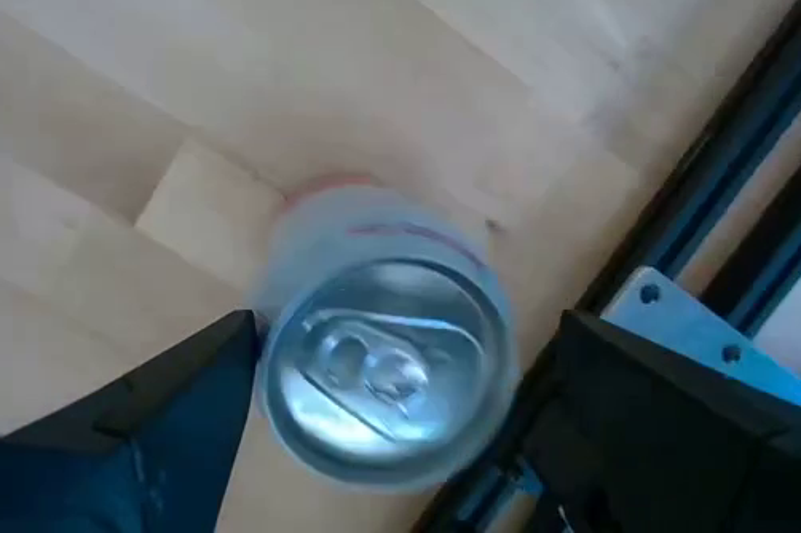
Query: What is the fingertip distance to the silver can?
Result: 1.4 cm
